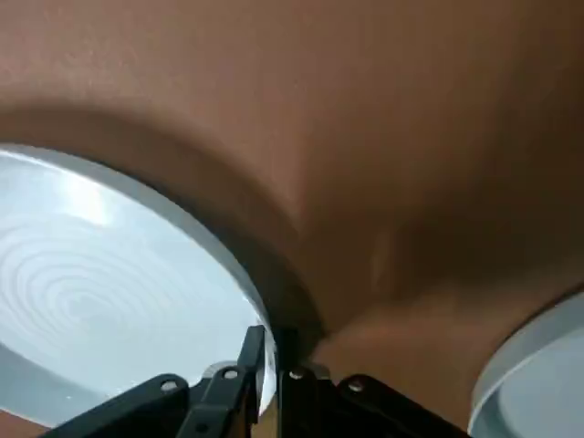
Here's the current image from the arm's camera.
Q: Is the point at x=484, y=386 in excess of 9.5 inches from the lens?
1: No
2: Yes
A: 1
Q: Which has the larger distance to the camera, the point at x=72, y=308 or the point at x=303, y=251?
1: the point at x=303, y=251
2: the point at x=72, y=308
A: 2
Q: How far back from the lens is the point at x=407, y=233?
1: 0.8 inches
2: 2.7 inches
3: 4.8 inches
4: 1.5 inches
A: 3
Q: What's the camera depth reading for the point at x=216, y=315?
1: 3.1 inches
2: 6.1 inches
3: 1.6 inches
A: 2
